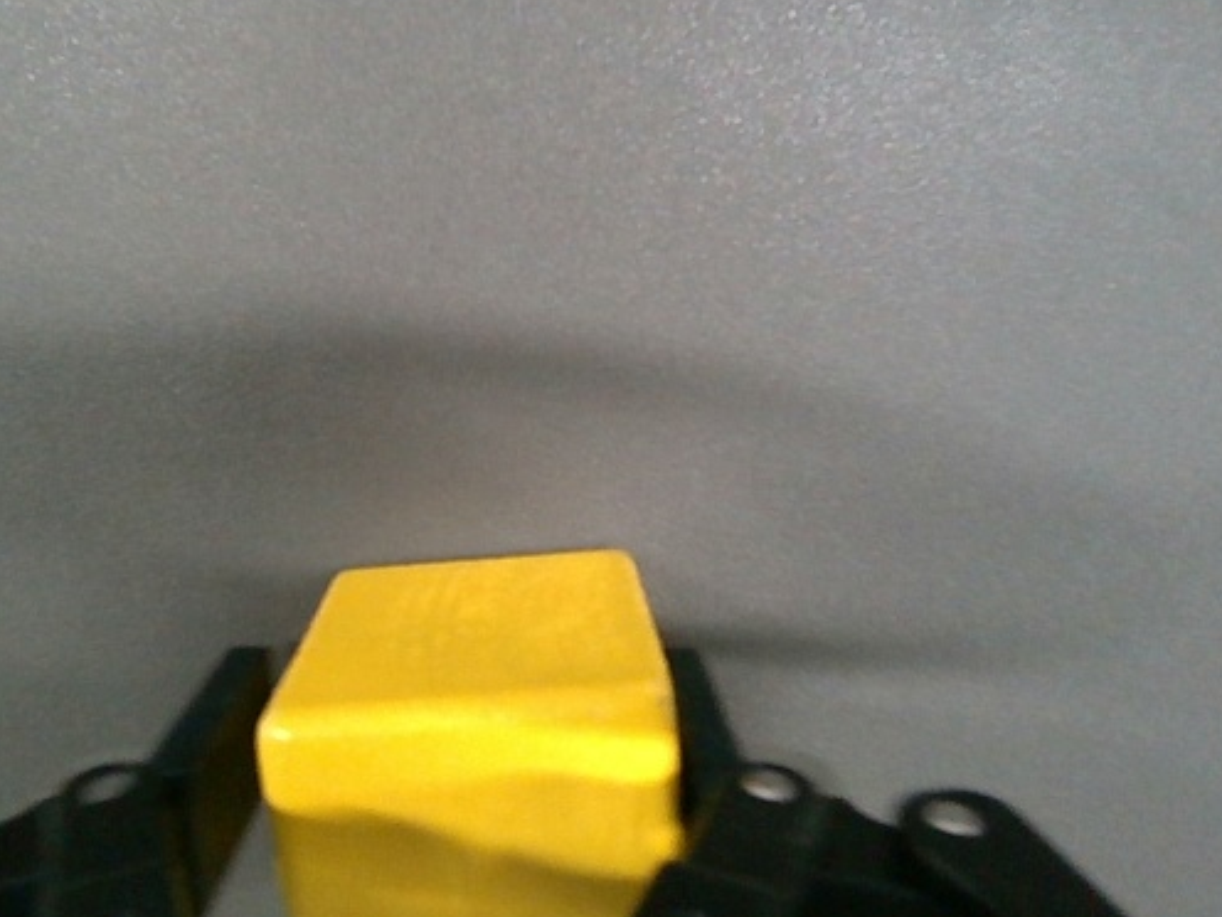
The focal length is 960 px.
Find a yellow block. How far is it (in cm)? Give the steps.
Pixel: (466, 738)
Edges: (259, 761), (676, 750)
Span in the image = √((676 - 259)² + (761 - 750)²) = 417 px
Physical span ≈ 5.0 cm
Distance from the camera = focal length · physical span / span in the image = 960 · 5.0 / 417 = 11.5 cm
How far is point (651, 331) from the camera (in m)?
0.156
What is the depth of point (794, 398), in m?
0.157
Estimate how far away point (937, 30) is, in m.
0.149
